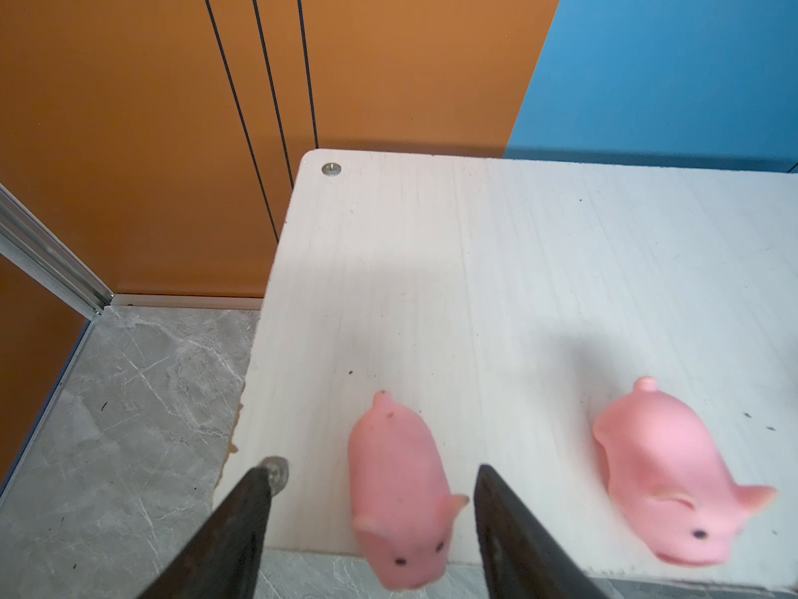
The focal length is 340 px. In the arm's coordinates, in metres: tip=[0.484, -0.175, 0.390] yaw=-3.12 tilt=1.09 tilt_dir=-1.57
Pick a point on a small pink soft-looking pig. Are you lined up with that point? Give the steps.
Small pink soft-looking pig: pixel (677, 493)
Spot straight below the gripper: (368, 486)
Offset right in the picture ≈ 0.087 m
Offset up in the picture ≈ -0.002 m
Picture right, in the arm's axes = (cos(yaw), sin(yaw)) = (cos(-3.12), sin(-3.12)) = (-1.000, -0.022)
Picture up, in the arm's axes = (-sin(yaw), cos(yaw)) = (0.022, -1.000)
Move = offset right × picture right + offset up × picture up = 0.087 × (-1.000, -0.022) + (-0.002) × (0.022, -1.000) = (-0.087, 0.000) m
Target = tip + move = (0.484, -0.175) + (-0.087, 0.000) = (0.397, -0.175) m
Distance to move = √((-0.087)² + 0.000²) = 0.087 m
Lined up (within 0.02 m)? 0.087 ≥ 0.02, so no
